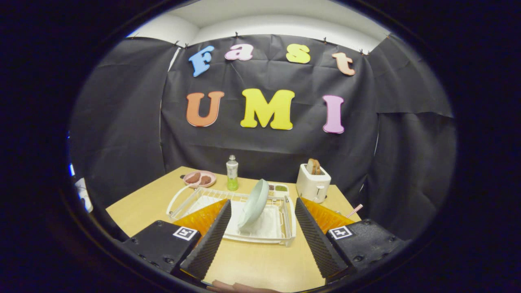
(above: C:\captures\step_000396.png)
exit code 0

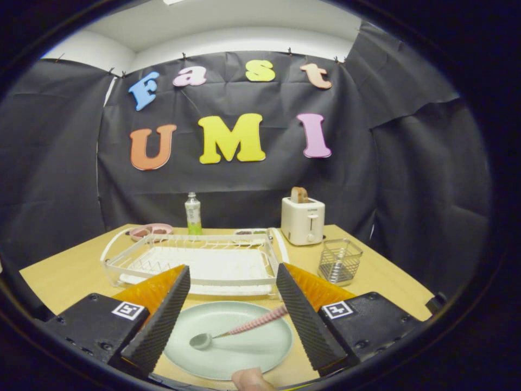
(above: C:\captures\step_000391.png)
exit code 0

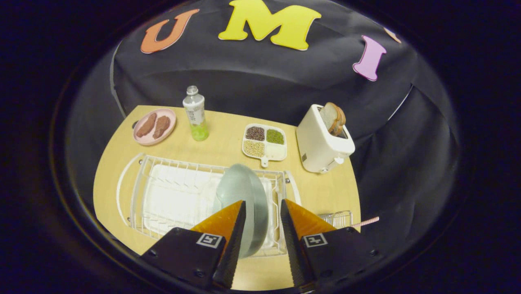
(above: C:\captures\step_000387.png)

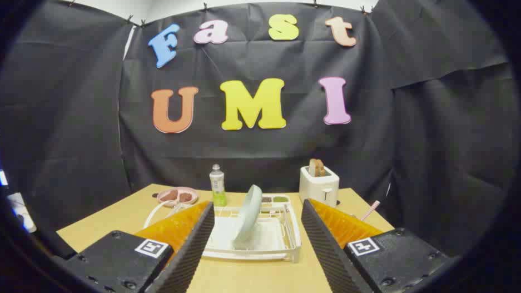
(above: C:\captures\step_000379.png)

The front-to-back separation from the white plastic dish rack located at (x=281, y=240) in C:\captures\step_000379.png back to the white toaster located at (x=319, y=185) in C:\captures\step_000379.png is 6 in.
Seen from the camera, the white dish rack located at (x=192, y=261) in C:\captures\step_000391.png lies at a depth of 17 in.
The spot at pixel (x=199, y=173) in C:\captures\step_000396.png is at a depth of 30 in.
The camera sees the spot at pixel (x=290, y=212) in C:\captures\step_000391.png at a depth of 24 in.
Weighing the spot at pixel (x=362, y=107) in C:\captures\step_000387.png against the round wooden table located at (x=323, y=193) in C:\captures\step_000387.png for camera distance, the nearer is the round wooden table located at (x=323, y=193) in C:\captures\step_000387.png.
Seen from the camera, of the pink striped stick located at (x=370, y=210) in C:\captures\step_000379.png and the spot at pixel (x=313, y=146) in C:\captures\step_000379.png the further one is the spot at pixel (x=313, y=146) in C:\captures\step_000379.png.
